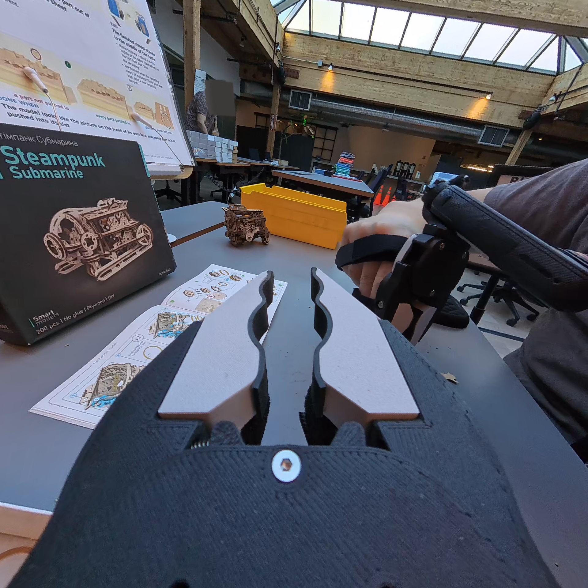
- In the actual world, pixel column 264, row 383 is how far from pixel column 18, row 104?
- My estimate is 37.8 centimetres.
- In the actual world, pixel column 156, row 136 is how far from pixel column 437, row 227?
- My estimate is 45.4 centimetres.
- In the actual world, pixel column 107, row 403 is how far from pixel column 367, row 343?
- My estimate is 21.4 centimetres.
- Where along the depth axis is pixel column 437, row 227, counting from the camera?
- Close to 18.5 centimetres.
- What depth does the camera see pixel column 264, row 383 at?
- Roughly 7.7 centimetres.
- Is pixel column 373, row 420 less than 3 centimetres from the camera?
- No
